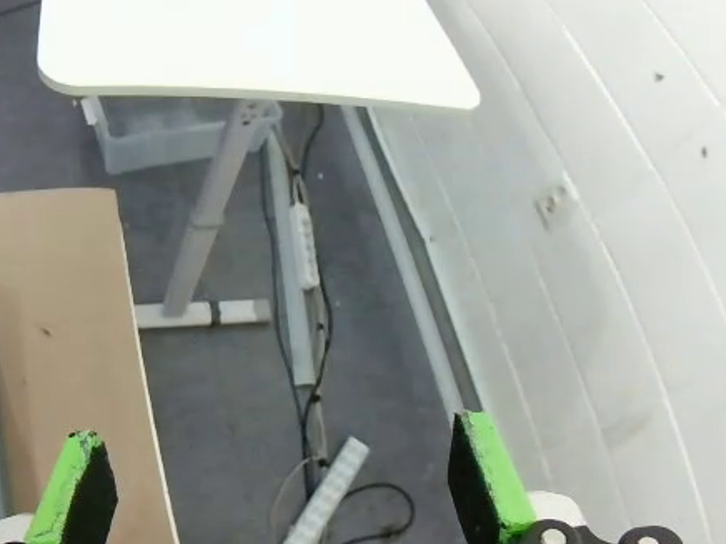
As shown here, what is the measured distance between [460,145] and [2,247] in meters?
1.351

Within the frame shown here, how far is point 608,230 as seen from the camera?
1.217 metres

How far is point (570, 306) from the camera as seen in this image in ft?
4.362

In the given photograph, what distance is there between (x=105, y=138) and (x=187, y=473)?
2.842 feet

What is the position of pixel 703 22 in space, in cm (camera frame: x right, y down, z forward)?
(64.8, -47.0, 94.6)

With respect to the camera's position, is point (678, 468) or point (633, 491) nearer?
point (678, 468)

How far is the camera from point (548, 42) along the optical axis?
130.1 centimetres

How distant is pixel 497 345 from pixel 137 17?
1205 mm

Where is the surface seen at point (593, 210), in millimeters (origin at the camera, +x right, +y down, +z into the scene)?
(501, -136, 1248)

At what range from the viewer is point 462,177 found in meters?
1.638

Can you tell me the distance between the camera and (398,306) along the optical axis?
5.672 feet

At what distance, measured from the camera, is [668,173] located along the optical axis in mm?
1071

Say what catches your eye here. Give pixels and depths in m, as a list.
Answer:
- white brick wall [648, 142]: 1.104 m

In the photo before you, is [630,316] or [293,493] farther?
[293,493]

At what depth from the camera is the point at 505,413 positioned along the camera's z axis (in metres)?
1.534

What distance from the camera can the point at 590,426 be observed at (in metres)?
1.281

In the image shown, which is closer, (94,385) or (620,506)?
(94,385)

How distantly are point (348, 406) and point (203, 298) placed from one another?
1.516 feet
